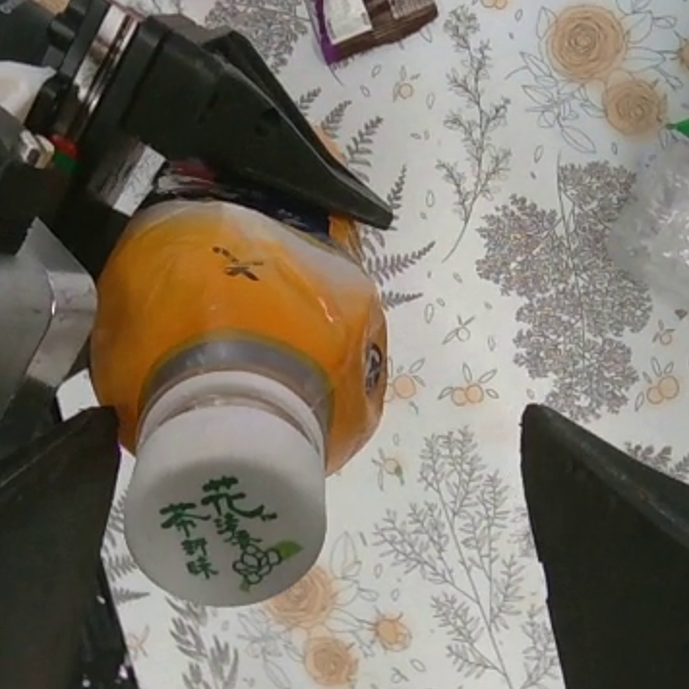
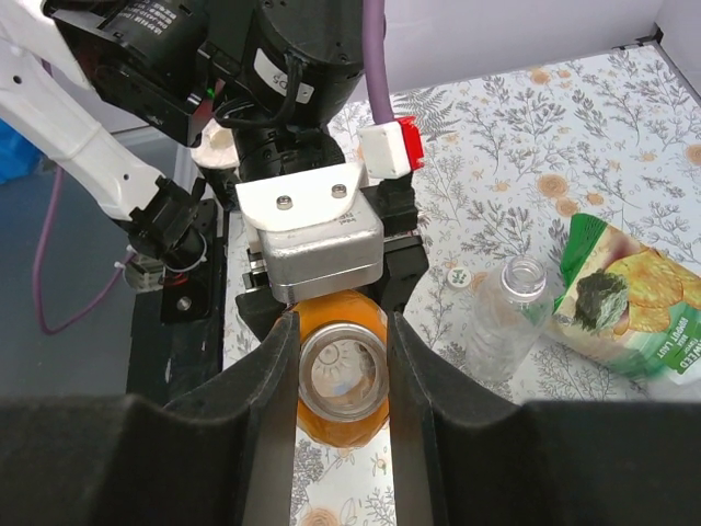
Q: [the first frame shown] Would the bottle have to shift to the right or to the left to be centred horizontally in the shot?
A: right
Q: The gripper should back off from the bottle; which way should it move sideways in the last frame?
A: left
